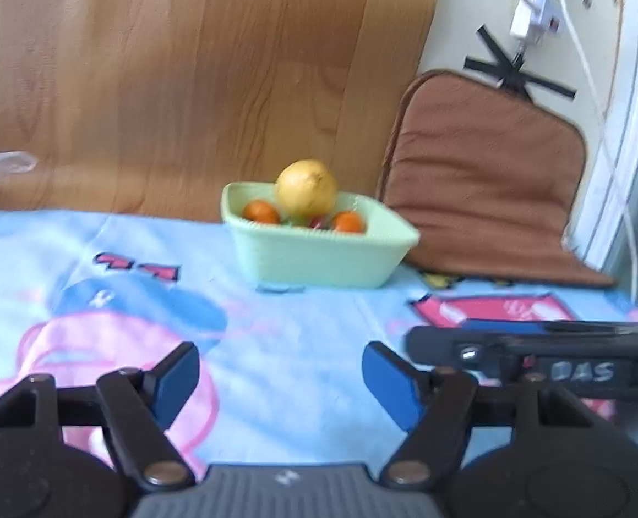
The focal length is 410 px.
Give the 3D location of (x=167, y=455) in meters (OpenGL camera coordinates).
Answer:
(-0.026, -0.035, -0.063)

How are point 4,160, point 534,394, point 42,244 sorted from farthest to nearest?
point 4,160 > point 42,244 > point 534,394

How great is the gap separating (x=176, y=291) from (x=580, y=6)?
2.399 feet

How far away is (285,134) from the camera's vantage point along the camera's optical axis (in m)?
0.490

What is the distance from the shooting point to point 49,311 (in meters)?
0.243

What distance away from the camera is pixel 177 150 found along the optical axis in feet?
1.528

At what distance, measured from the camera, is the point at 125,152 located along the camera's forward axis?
45.0cm

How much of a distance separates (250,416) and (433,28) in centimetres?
49.7

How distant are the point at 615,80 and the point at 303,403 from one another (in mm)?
753

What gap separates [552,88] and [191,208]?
571mm

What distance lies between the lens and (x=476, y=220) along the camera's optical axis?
573 millimetres

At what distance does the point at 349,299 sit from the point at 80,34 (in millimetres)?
420

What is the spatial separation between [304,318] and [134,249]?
17.7 centimetres

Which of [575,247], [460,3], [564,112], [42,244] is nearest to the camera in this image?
[42,244]

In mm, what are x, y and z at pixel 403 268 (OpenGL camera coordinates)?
(90, -10, -430)

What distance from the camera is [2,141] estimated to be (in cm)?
39.7

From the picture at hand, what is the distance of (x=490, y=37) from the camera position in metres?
0.480

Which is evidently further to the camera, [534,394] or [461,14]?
[461,14]

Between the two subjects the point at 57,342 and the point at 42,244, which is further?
the point at 42,244

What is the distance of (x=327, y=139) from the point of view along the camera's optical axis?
0.506m

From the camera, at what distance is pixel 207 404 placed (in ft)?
0.683

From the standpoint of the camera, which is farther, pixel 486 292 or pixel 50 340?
pixel 486 292

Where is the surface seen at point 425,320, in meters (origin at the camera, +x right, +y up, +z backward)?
(0.089, -0.051, -0.332)
